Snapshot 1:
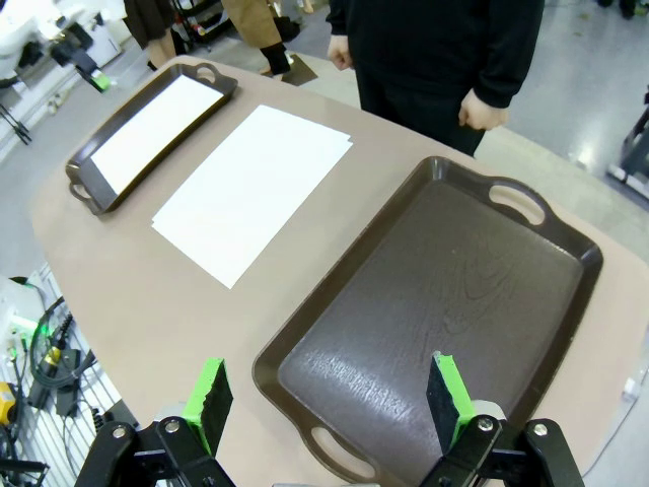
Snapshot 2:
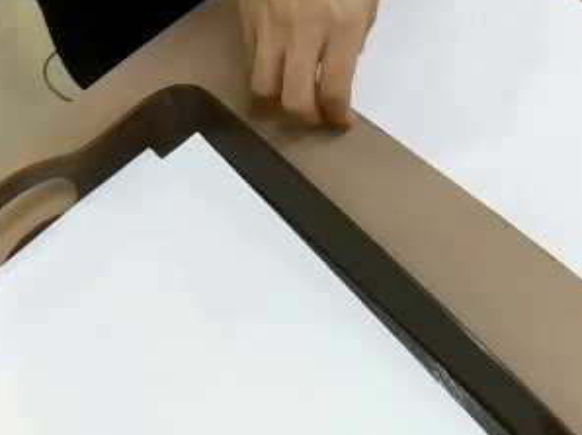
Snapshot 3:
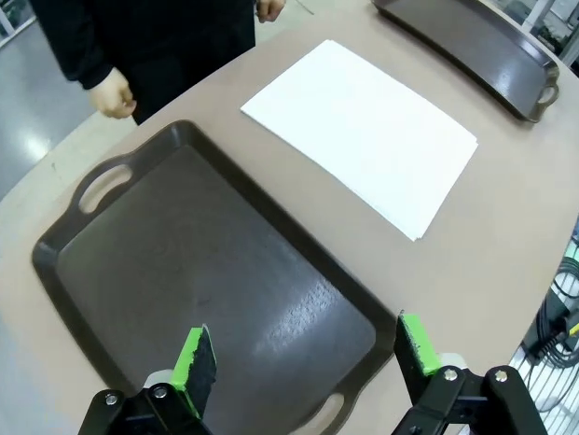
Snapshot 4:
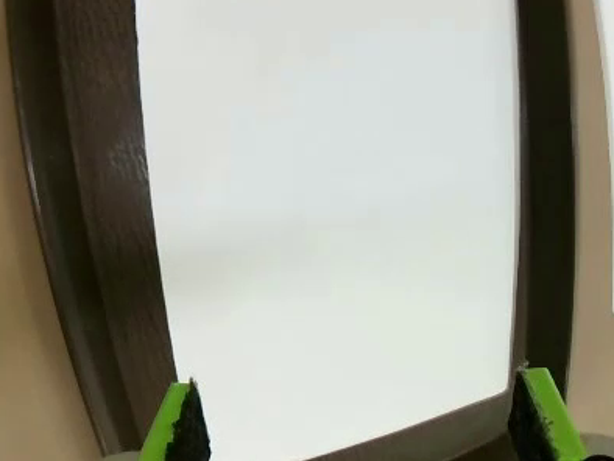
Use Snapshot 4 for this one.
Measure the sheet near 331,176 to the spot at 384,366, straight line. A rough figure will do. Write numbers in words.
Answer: One hundred seventeen millimetres.
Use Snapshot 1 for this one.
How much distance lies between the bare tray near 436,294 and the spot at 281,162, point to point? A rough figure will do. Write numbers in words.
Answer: Three hundred forty-two millimetres.
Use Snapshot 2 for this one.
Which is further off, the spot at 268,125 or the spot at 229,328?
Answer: The spot at 268,125.
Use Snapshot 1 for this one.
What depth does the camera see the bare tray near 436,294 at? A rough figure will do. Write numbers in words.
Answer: Four hundred nineteen millimetres.
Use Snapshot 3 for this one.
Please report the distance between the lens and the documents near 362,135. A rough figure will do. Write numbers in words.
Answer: Four hundred fifty-four millimetres.
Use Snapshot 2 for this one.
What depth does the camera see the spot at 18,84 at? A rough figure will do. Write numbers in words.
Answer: One thousand five hundred eighty millimetres.
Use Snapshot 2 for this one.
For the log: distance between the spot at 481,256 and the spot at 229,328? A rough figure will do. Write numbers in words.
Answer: One hundred sixty-four millimetres.
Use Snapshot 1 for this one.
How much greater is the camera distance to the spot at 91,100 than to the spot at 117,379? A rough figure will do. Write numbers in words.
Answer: Two thousand one hundred fifty-two millimetres.
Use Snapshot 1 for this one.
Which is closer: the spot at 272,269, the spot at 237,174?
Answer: The spot at 272,269.
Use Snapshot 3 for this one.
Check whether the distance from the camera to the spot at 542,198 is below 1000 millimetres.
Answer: Yep.
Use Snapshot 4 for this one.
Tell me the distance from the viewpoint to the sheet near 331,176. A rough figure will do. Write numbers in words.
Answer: Two hundred seventy-nine millimetres.
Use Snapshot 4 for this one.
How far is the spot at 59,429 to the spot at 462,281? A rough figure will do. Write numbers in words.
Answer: Two hundred thirty-nine millimetres.
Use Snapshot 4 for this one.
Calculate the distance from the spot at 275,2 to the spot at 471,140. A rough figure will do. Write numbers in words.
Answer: One hundred thirty-six millimetres.
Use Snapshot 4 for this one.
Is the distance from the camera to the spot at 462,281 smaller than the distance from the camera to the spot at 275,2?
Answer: Nope.
